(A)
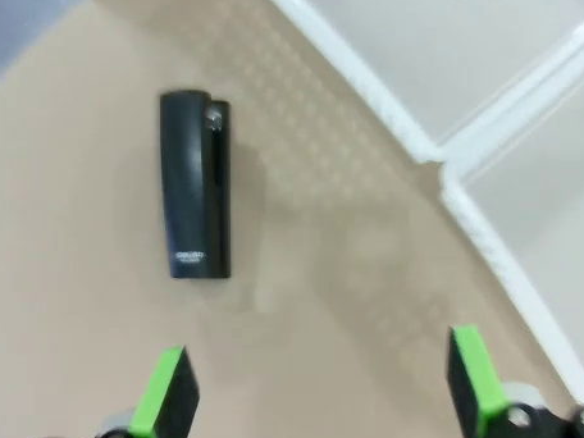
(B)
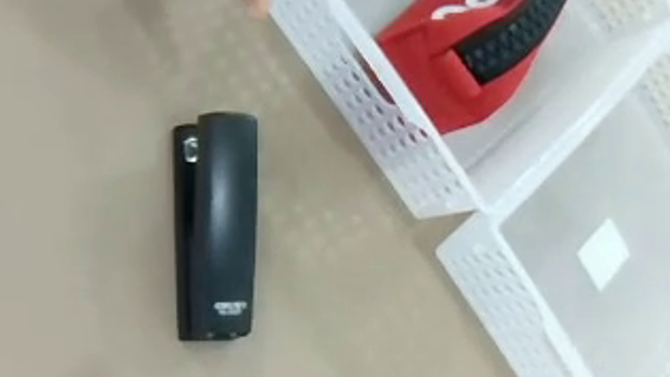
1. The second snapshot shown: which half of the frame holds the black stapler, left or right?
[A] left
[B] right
A
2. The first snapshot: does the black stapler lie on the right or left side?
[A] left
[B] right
A
